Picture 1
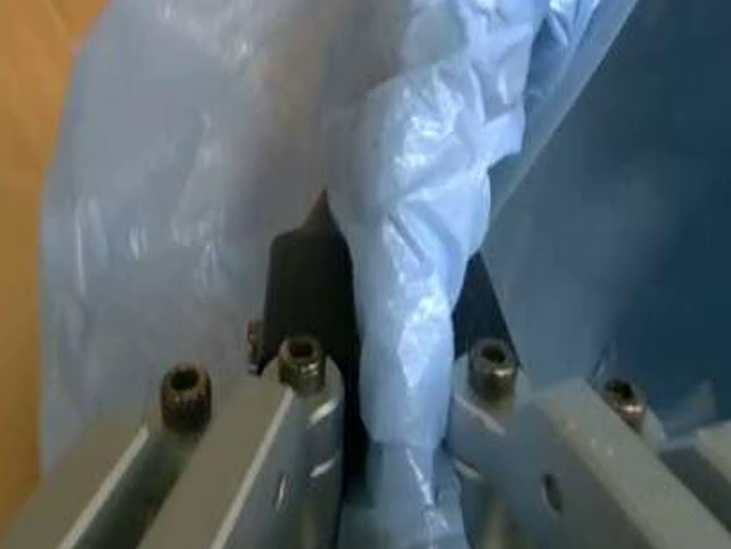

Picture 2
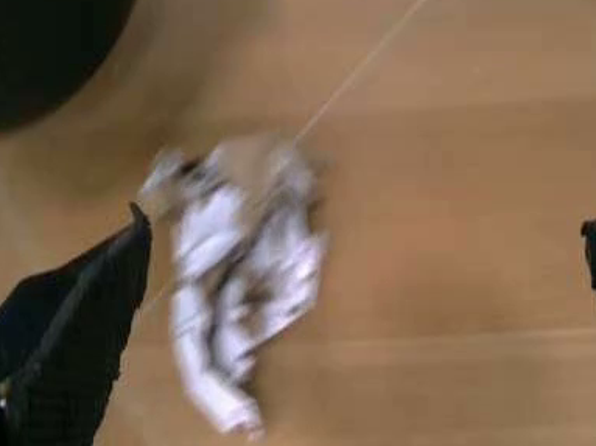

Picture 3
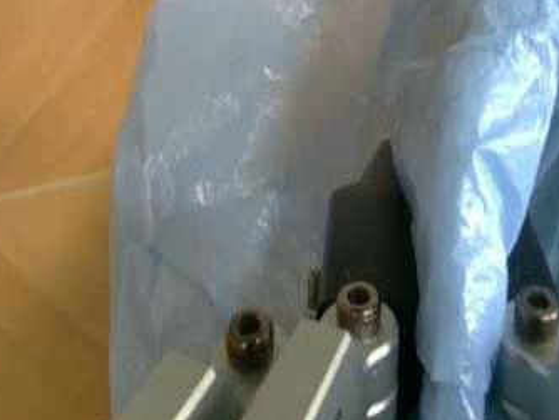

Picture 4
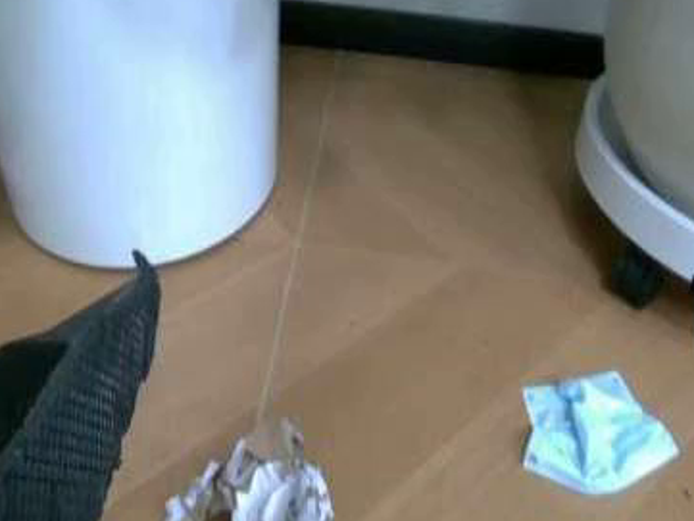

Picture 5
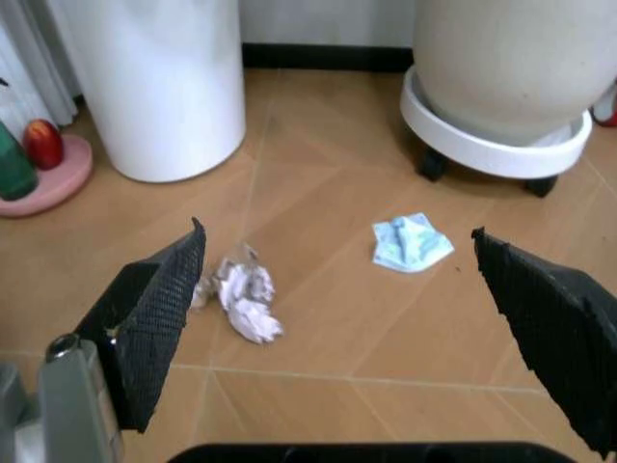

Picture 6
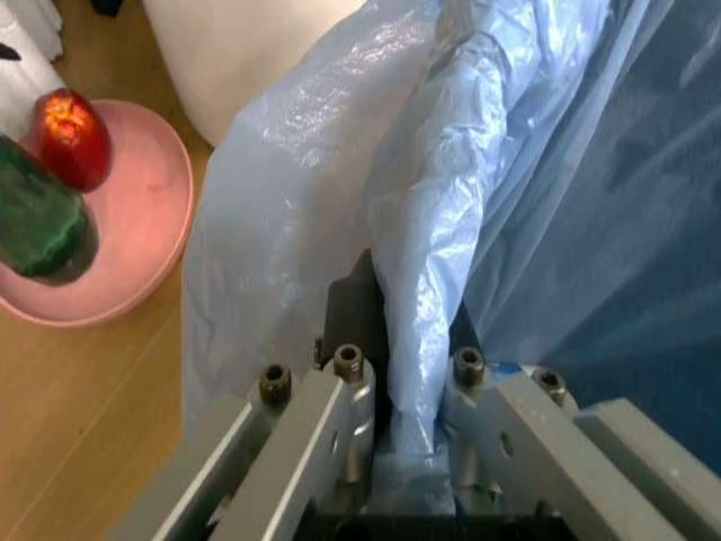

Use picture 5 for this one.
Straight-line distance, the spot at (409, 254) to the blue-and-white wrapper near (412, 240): 2.5 cm.
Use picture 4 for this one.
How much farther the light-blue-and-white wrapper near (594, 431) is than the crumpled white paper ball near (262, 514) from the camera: 11.4 cm.
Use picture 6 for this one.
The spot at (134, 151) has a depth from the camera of 43.8 cm.
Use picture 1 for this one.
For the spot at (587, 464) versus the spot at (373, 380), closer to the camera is the spot at (587, 464).
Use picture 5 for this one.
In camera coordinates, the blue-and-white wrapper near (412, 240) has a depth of 57.6 cm.
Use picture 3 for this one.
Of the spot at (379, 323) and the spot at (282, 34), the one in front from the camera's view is the spot at (379, 323).
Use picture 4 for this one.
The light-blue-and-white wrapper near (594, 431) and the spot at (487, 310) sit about 16.1 cm from each other.
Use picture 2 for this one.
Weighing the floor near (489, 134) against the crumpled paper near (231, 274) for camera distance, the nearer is the crumpled paper.
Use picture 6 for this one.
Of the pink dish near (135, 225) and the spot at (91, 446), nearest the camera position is the spot at (91, 446).
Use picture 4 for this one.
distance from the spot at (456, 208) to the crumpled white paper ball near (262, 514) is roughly 44.8 cm
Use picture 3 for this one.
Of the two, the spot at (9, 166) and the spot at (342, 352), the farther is the spot at (9, 166).
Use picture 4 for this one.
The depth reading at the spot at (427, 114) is 96.6 cm.
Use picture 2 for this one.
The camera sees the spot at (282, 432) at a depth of 28.8 cm.
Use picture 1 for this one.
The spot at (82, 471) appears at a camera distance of 7.5 cm.
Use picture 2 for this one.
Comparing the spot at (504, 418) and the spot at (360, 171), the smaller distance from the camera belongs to the spot at (504, 418).
